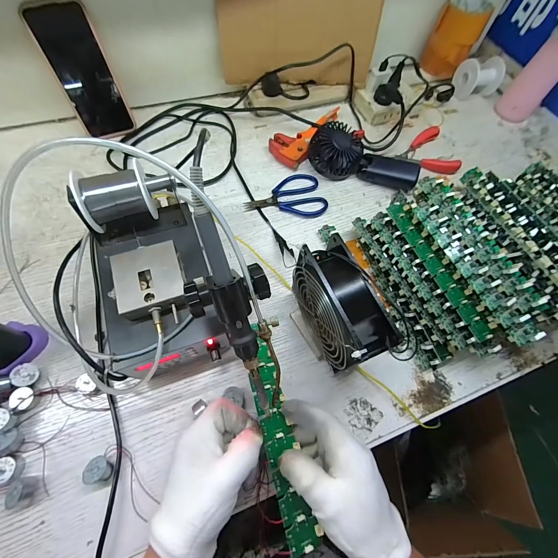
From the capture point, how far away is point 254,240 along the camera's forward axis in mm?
415

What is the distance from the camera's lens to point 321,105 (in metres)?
0.55

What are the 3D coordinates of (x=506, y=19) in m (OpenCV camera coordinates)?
(0.468, -0.533, 0.580)

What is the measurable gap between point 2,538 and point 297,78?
708mm

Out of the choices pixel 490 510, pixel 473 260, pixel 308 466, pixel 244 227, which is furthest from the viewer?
pixel 490 510

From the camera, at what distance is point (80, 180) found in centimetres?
28.4

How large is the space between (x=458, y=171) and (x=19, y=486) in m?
0.72

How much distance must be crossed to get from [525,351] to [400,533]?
280mm

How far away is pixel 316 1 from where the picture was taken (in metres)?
0.43

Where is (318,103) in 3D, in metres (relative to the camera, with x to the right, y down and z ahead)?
(0.075, -0.332, 0.536)

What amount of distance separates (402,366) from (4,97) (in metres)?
0.70

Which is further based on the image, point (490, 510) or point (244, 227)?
point (490, 510)

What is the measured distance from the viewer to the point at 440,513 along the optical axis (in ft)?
2.63

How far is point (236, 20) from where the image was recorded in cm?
43.8

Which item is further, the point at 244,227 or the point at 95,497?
the point at 244,227

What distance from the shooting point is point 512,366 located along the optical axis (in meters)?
0.35

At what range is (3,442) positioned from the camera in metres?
0.28

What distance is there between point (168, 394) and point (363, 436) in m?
0.23

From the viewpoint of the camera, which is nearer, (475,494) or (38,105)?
(38,105)

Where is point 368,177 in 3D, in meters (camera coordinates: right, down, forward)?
(0.147, -0.165, 0.463)

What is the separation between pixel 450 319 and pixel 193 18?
1.845 feet

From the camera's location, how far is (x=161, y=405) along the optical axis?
31.8 centimetres

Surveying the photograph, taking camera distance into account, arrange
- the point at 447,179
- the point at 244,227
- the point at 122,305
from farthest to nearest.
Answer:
the point at 447,179, the point at 244,227, the point at 122,305
